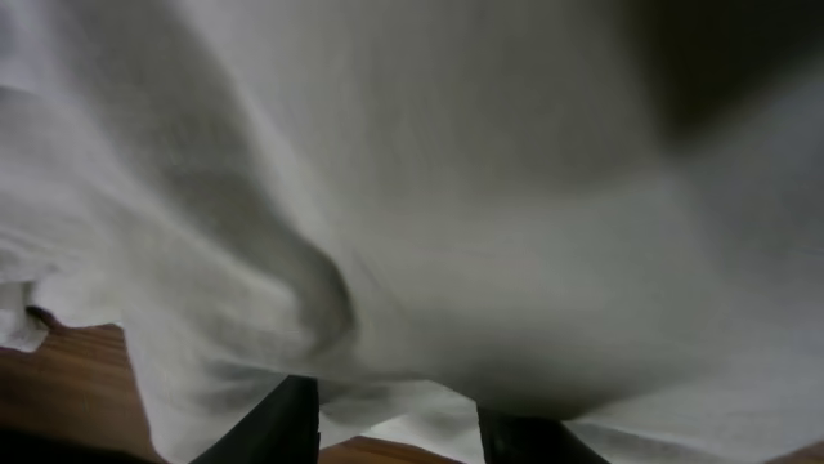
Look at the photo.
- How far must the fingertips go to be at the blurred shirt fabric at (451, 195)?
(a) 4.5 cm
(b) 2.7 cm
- (a) 4.5 cm
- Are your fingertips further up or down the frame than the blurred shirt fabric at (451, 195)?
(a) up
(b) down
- (b) down
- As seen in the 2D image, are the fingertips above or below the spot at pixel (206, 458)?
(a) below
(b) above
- (b) above
